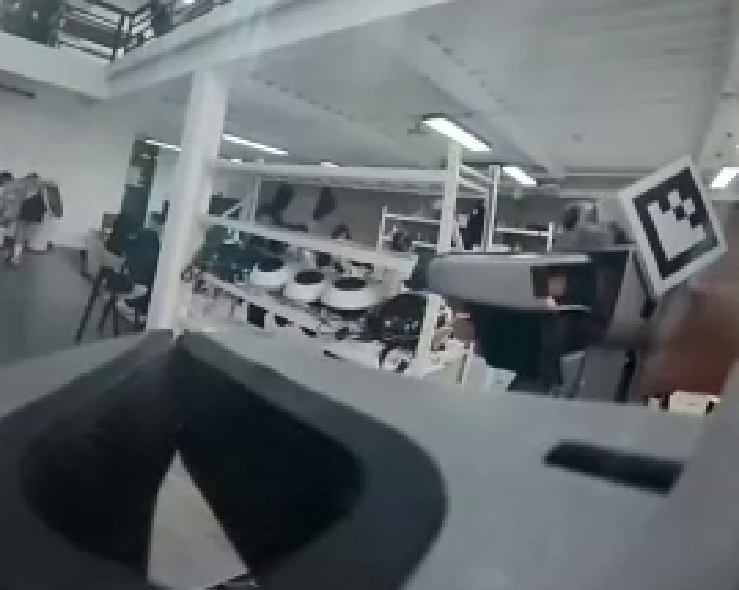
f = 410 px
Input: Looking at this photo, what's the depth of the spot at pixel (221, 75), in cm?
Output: 276.6cm
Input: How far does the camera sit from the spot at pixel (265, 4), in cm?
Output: 222.7cm
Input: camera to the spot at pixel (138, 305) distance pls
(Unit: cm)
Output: 332.5cm
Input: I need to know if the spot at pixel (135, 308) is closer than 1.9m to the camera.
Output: no
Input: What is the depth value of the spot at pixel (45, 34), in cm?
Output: 315.0cm
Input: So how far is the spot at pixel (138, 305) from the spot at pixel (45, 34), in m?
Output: 3.605m
